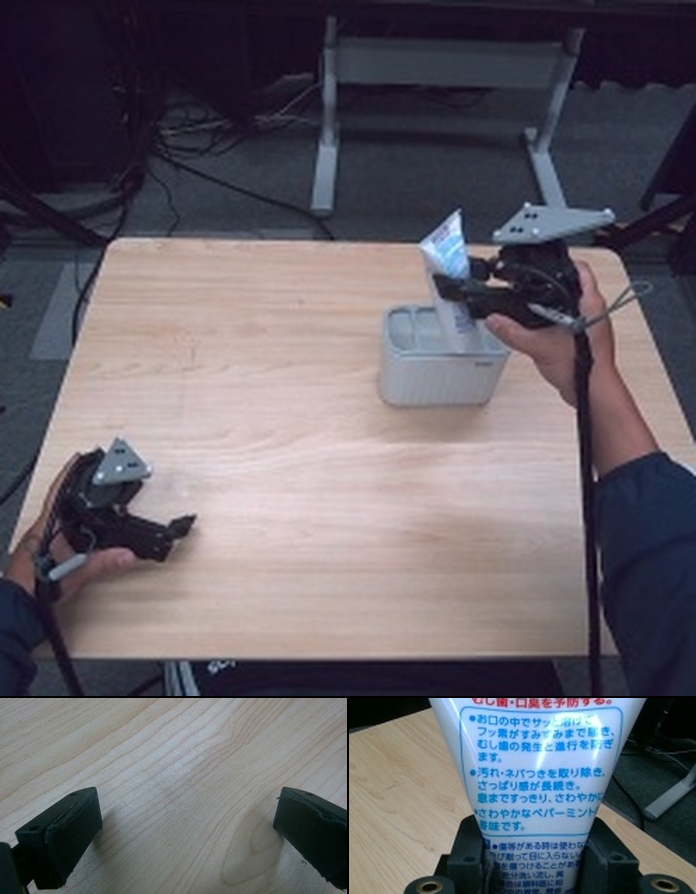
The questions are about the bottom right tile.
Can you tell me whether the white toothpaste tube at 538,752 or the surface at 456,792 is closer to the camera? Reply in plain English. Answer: Between the surface at 456,792 and the white toothpaste tube at 538,752, the nearer to the camera turns out to be the white toothpaste tube at 538,752.
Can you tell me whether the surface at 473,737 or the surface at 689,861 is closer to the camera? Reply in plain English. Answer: Between the surface at 689,861 and the surface at 473,737, the nearer to the camera turns out to be the surface at 473,737.
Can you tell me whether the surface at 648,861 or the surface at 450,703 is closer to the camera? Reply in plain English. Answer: Between the surface at 450,703 and the surface at 648,861, the nearer to the camera turns out to be the surface at 450,703.
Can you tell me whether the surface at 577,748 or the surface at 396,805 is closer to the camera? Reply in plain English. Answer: Between the surface at 396,805 and the surface at 577,748, the nearer to the camera turns out to be the surface at 577,748.
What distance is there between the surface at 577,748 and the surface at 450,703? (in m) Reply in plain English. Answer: distance from the surface at 577,748 to the surface at 450,703 is roughly 0.032m
